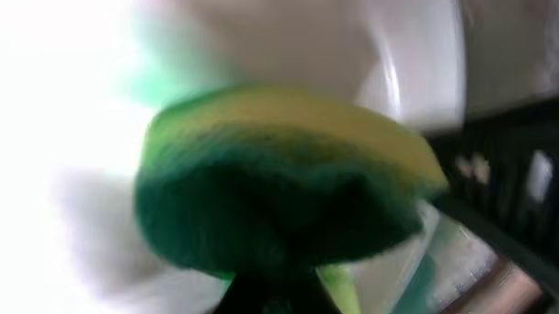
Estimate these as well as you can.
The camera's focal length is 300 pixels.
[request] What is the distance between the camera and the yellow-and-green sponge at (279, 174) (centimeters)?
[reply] 8.9
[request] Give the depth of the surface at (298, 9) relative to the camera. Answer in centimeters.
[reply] 8.0
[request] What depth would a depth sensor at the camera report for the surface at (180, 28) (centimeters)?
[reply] 6.9
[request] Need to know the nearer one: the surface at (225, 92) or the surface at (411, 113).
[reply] surface at (225, 92)
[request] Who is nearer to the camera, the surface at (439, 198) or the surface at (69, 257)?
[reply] surface at (69, 257)
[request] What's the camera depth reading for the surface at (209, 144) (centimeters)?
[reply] 8.5
